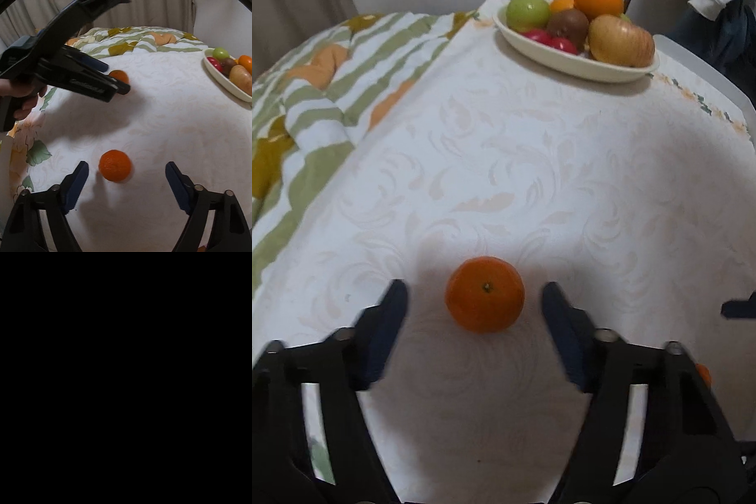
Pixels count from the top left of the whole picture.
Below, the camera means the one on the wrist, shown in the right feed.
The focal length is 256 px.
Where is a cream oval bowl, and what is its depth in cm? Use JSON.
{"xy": [581, 64], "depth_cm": 17.6}
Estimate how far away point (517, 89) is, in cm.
19.9
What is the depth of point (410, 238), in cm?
14.6
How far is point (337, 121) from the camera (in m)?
0.392
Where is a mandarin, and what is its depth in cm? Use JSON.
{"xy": [484, 294], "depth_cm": 10.1}
